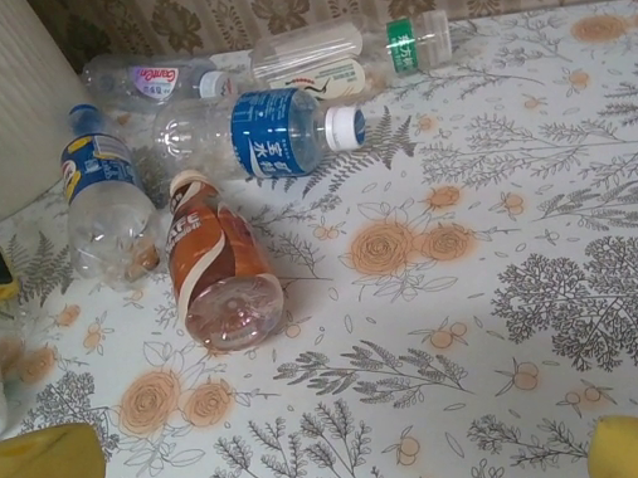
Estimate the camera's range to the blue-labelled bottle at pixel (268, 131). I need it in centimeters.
34.5 centimetres.
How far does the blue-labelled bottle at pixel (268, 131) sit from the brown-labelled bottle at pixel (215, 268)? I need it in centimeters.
12.4 centimetres.
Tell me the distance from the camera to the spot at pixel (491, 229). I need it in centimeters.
30.2 centimetres.
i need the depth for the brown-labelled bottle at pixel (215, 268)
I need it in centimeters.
26.3 centimetres.
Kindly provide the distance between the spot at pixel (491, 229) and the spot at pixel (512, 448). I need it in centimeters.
13.3 centimetres.
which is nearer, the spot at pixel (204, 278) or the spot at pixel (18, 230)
The spot at pixel (204, 278).
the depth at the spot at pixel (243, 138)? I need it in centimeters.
35.3 centimetres.
